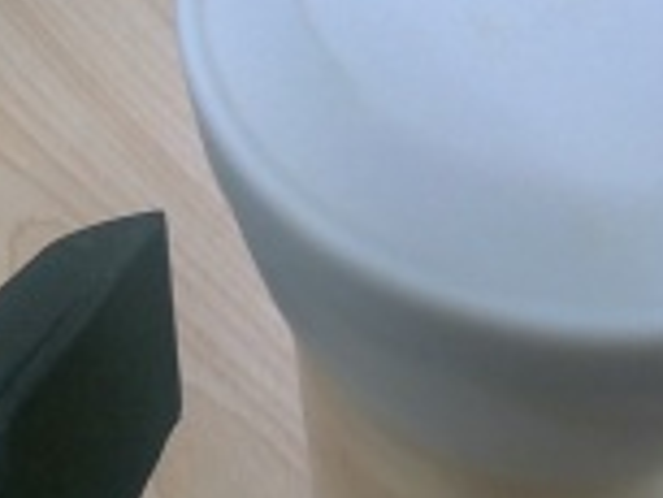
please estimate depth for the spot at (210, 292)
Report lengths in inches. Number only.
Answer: 7.7
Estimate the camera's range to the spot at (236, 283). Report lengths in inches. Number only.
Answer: 7.7
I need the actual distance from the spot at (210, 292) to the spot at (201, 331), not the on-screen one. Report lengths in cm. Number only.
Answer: 0.8
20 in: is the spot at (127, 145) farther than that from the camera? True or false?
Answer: False.
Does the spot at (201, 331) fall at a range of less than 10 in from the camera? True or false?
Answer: True.
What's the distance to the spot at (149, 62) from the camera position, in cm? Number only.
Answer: 22.2
